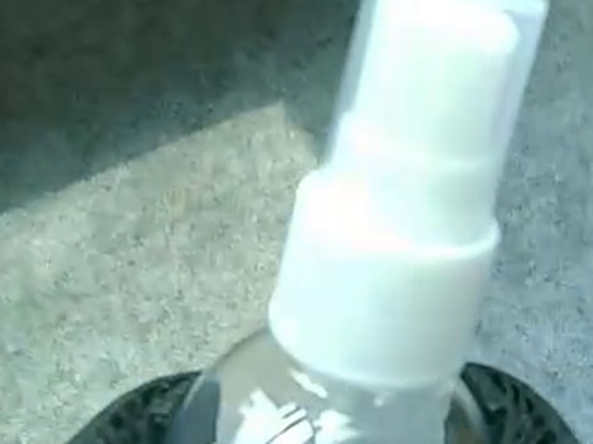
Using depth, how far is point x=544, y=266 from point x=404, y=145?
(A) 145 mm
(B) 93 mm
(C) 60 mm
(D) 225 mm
D
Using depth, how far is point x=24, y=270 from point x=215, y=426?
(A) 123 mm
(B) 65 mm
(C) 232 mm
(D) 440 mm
C
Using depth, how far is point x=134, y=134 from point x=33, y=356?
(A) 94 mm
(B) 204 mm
A
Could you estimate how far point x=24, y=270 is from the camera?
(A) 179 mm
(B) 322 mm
B
